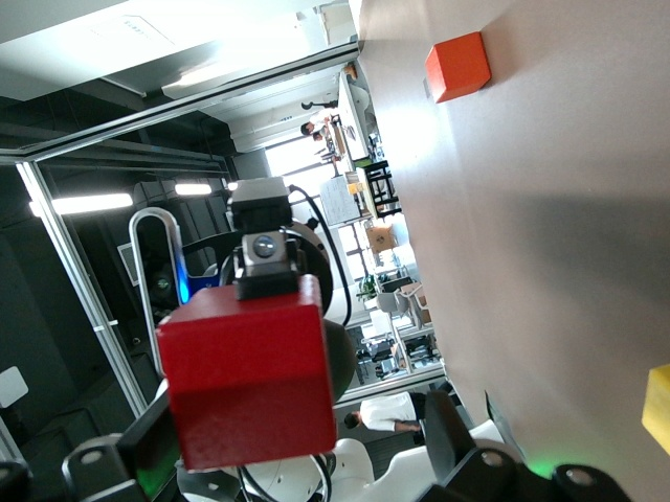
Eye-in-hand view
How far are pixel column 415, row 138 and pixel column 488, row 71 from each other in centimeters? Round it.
44 centimetres.

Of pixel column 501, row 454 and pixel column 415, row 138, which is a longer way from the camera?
Pixel column 415, row 138.

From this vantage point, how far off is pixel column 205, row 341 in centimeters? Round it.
13 centimetres.

